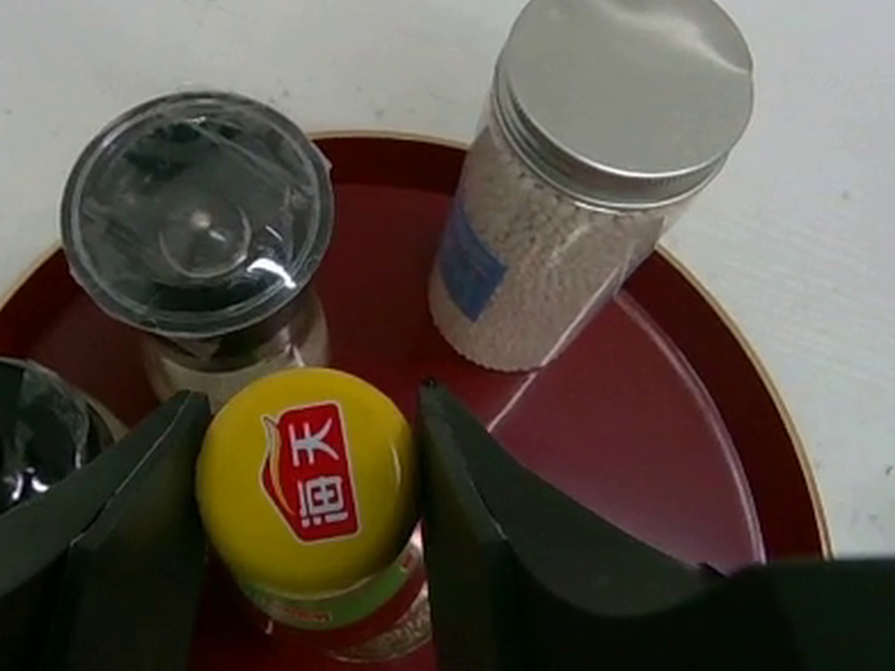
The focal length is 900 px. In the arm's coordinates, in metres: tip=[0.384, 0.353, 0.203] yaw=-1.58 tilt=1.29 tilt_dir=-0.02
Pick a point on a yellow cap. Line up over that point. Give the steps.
Yellow cap: pixel (305, 468)
Where the gripper would land: (312, 411)
Offset right in the picture ≈ -0.001 m
Offset up in the picture ≈ -0.014 m
Picture right, in the arm's axes = (cos(yaw), sin(yaw)) = (cos(-1.58), sin(-1.58)) = (-0.009, -1.000)
Picture up, in the arm's axes = (-sin(yaw), cos(yaw)) = (1.000, -0.009)
Move = offset right × picture right + offset up × picture up = -0.001 × (-0.009, -1.000) + (-0.014) × (1.000, -0.009) = (-0.014, 0.001) m
Goal = tip + move = (0.384, 0.353) + (-0.014, 0.001) = (0.370, 0.354) m
Distance to move = √((-0.014)² + 0.001²) = 0.014 m
Lined up already (within 0.02 m)? 0.014 < 0.02, so yes
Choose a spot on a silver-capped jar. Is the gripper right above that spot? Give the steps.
Silver-capped jar: pixel (621, 90)
Where the gripper would land: (312, 411)
Offset right in the picture ≈ 0.068 m
Offset up in the picture ≈ 0.079 m
Picture right, in the arm's axes = (cos(yaw), sin(yaw)) = (cos(-1.58), sin(-1.58)) = (-0.009, -1.000)
Picture up, in the arm's axes = (-sin(yaw), cos(yaw)) = (1.000, -0.009)
Move = offset right × picture right + offset up × picture up = 0.068 × (-0.009, -1.000) + 0.079 × (1.000, -0.009) = (0.078, -0.069) m
Goal = tip + move = (0.384, 0.353) + (0.078, -0.069) = (0.462, 0.284) m
Distance to move = √(0.078² + (-0.069)²) = 0.104 m
Lined up (within 0.02 m)? 0.104 ≥ 0.02, so no
